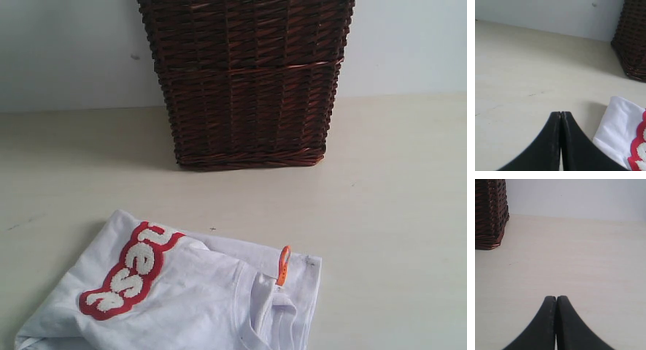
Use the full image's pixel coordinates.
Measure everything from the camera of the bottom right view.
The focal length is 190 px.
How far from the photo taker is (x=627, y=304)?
0.381 m

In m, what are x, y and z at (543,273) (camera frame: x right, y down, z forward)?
(-0.038, 0.020, 0.425)

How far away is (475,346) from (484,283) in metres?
0.133

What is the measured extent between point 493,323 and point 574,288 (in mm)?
167

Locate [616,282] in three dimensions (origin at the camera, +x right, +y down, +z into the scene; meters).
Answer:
(0.124, 0.040, 0.429)

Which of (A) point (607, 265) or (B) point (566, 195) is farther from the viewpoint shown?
(B) point (566, 195)

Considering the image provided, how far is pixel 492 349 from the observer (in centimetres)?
27.7

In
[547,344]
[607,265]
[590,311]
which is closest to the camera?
[547,344]

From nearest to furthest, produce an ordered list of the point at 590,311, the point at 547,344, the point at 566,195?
the point at 547,344
the point at 590,311
the point at 566,195

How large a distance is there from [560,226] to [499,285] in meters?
0.324

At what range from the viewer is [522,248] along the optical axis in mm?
502

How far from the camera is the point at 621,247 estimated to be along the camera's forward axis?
56.5 cm

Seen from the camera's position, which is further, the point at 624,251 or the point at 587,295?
the point at 624,251

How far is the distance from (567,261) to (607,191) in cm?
32.6

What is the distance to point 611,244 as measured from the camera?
57.1 cm

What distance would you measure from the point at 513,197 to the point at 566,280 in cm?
38.5

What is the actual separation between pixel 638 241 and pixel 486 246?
0.447m

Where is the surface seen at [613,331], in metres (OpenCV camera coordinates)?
(0.086, 0.110, 0.326)

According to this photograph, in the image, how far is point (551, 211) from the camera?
683mm

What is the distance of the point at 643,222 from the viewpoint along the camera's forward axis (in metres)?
0.734

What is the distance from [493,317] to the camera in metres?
0.320

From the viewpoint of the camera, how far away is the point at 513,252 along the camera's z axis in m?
0.479

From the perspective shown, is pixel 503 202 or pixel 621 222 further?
pixel 621 222
